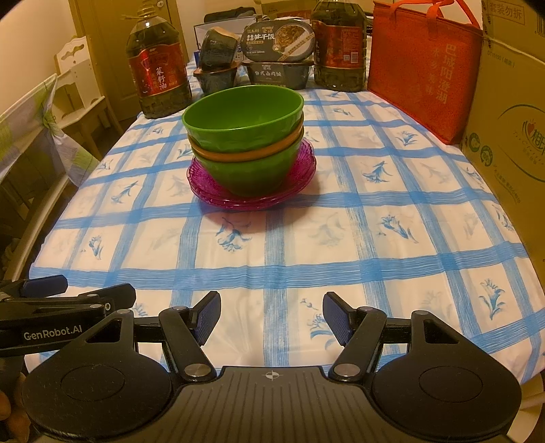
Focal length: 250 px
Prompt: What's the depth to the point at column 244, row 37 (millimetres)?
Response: about 553mm

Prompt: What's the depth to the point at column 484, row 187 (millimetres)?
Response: about 345mm

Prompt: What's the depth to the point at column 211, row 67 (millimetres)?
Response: about 571mm

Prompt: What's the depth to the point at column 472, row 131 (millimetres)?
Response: about 370mm

